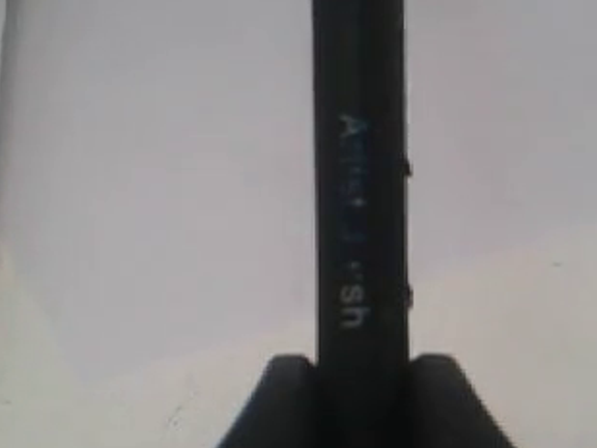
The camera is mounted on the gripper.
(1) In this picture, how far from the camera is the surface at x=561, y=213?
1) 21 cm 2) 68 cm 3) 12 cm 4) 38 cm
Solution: 1) 21 cm
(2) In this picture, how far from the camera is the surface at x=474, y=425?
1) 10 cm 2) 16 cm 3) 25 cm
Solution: 1) 10 cm
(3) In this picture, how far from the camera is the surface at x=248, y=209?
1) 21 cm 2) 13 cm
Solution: 1) 21 cm
